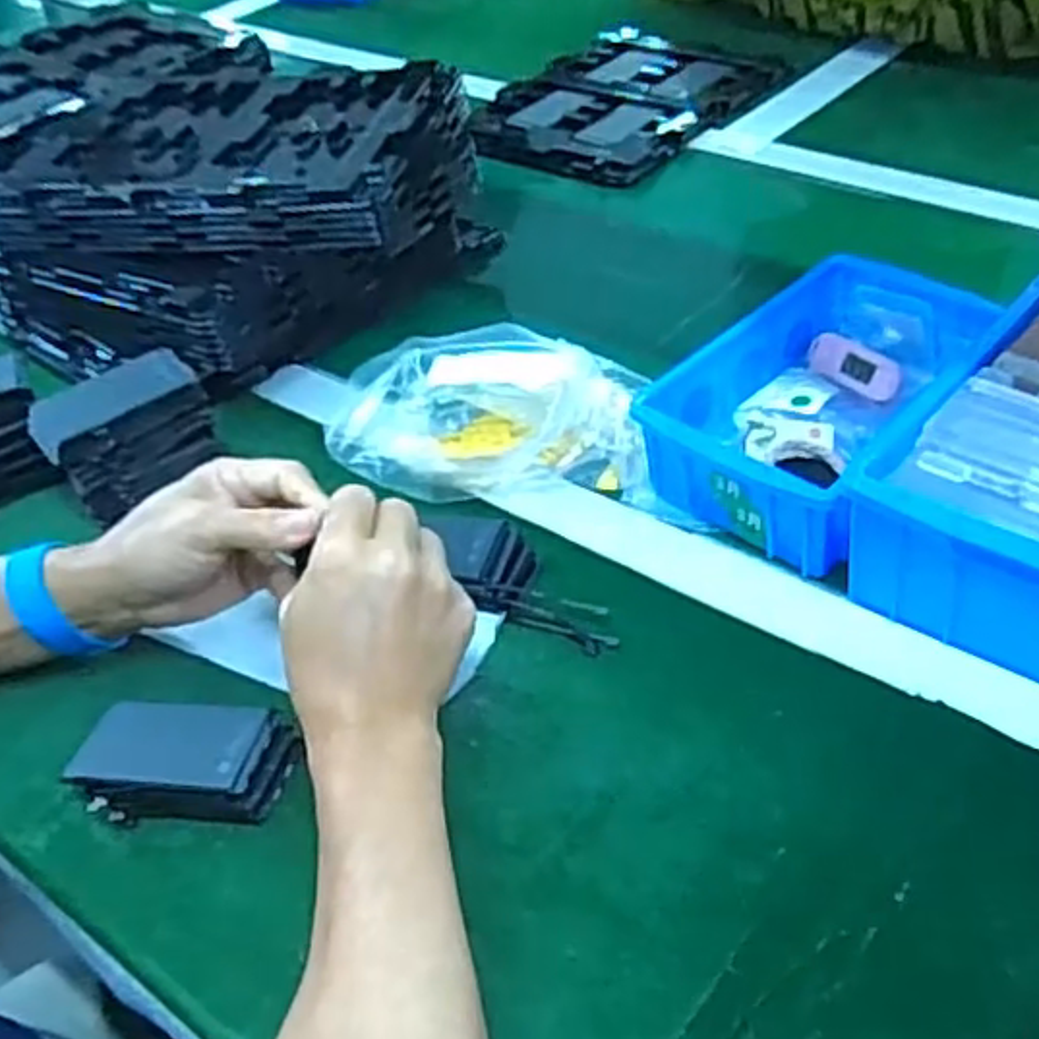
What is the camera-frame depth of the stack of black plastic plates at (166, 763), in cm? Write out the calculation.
Opposite edges: (67, 763), (293, 762)
True size across the line of sight ≈ 10.2 cm
Size in the image = sqrt((293 - 67)^2 + (763 - 762)^2) = 226 px
Focal length ≈ 1080 px
Depth = focal length * true size / size in the image = 1080 * 10.2 / 226 = 48.7 cm
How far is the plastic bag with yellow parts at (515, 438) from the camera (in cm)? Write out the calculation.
Opposite edges: (325, 428), (711, 530)
True size across the line of sight ≈ 23.0 cm
Size in the image = sqrt((711 - 325)^2 + (530 - 428)^2) = 399 px
Depth = focal length * true size / size in the image = 1080 * 23.0 / 399 = 62.3 cm
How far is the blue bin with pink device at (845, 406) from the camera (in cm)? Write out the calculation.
Opposite edges: (883, 262), (710, 529)
True size across the line of sight ≈ 18.1 cm
Size in the image = sqrt((883 - 710)^2 + (529 - 262)^2) = 318 px
Depth = focal length * true size / size in the image = 1080 * 18.1 / 318 = 61.5 cm
